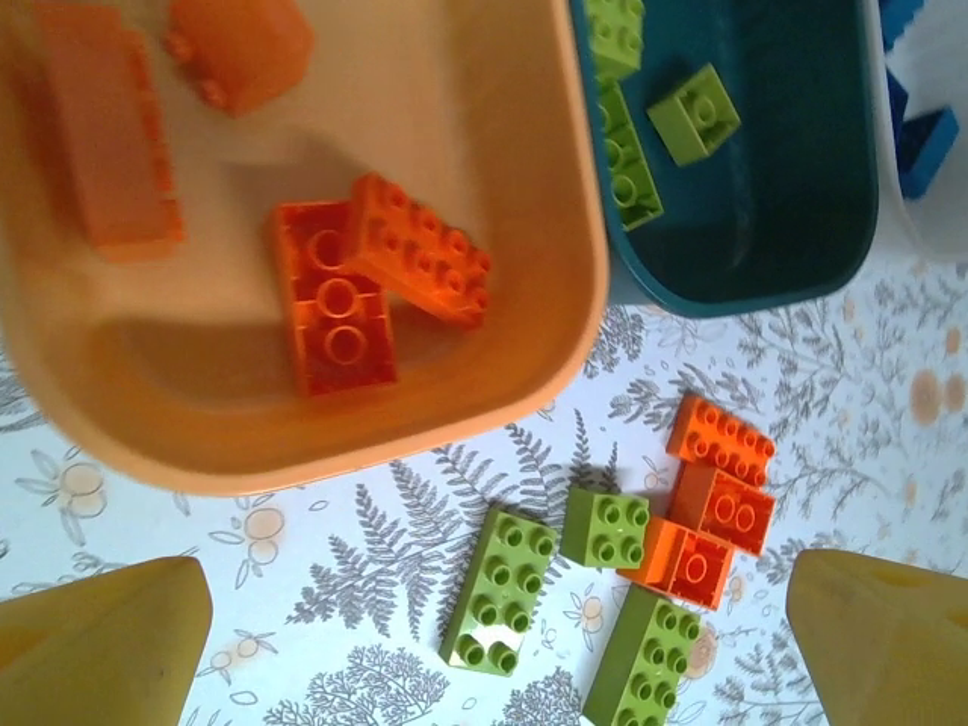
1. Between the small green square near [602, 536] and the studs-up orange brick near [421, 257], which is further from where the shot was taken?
small green square
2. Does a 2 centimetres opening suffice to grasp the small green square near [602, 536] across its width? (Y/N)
N
